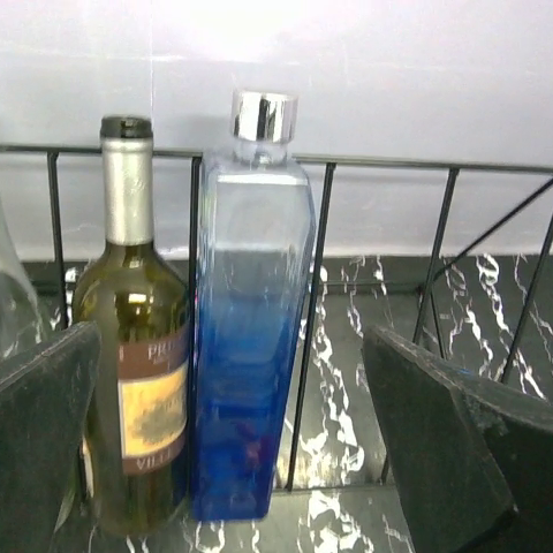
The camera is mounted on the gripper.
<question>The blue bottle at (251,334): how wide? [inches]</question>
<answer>Around 2.4 in across.</answer>
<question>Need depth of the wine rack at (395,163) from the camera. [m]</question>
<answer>About 0.287 m from the camera.</answer>
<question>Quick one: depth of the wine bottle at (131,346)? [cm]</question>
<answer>The camera is 26.2 cm from the wine bottle at (131,346).</answer>
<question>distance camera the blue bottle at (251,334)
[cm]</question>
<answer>I'd estimate 26.7 cm.</answer>
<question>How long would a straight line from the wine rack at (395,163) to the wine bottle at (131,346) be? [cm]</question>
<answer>20.0 cm or so.</answer>
